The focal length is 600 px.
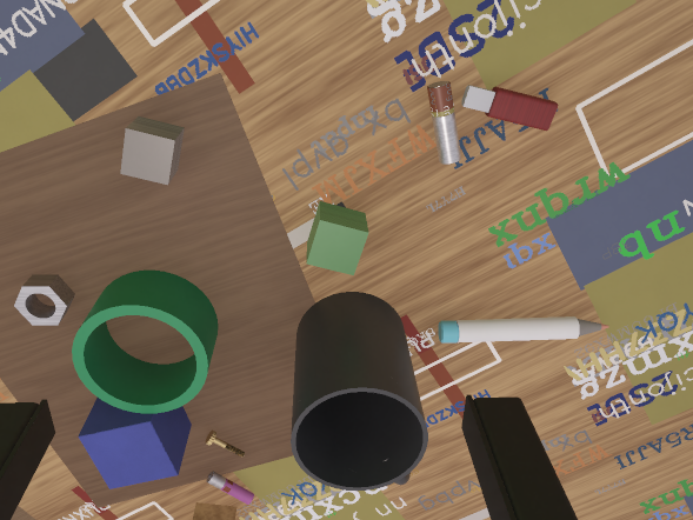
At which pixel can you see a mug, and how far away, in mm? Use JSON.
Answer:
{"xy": [355, 422], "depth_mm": 436}

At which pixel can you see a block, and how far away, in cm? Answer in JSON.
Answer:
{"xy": [337, 238], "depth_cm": 38.8}

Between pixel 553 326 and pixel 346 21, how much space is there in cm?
26.1

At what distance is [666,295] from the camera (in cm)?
45.8

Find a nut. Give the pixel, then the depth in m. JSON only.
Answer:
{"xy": [42, 310], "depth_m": 0.431}

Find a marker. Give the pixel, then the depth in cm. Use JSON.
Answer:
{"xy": [515, 330], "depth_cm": 44.7}

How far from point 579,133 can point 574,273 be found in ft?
0.347

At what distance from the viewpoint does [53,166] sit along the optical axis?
390mm

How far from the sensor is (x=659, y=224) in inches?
16.93

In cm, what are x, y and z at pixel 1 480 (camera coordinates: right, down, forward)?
(-5.9, 3.8, 10.1)

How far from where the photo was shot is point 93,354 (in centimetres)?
42.1

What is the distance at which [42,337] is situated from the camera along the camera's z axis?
0.450m

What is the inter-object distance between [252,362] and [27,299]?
0.168 m

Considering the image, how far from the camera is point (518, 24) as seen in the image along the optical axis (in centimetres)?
36.4

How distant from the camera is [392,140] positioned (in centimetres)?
39.3

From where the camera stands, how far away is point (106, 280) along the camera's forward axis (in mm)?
431

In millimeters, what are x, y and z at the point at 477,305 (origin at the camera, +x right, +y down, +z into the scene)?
(98, 34, 454)

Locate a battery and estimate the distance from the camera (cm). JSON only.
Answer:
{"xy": [444, 122], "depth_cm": 37.5}

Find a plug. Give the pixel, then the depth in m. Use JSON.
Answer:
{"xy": [511, 106], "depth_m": 0.375}

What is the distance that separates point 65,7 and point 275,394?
310 mm
